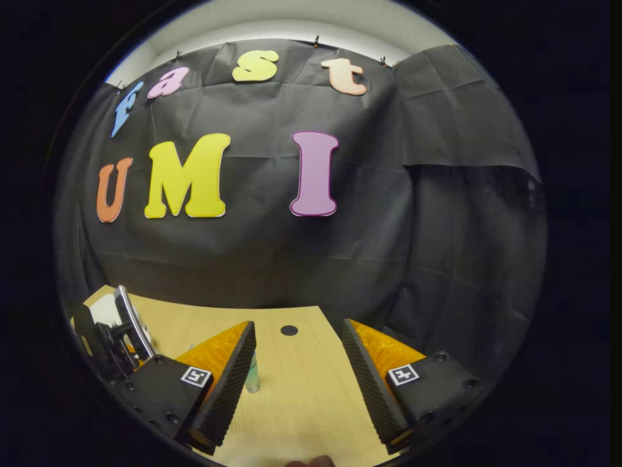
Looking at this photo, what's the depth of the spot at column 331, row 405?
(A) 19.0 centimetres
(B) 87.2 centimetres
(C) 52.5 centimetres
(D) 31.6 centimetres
D
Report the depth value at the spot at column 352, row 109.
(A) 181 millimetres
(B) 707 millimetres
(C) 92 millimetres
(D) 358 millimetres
B
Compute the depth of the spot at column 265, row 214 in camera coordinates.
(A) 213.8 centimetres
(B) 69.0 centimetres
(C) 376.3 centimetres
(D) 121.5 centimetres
B
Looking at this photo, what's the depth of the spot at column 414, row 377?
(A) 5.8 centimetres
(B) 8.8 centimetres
A
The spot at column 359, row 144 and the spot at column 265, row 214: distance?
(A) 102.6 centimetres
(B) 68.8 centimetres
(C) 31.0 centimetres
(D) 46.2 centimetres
D
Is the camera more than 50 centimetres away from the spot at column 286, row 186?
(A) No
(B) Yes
B
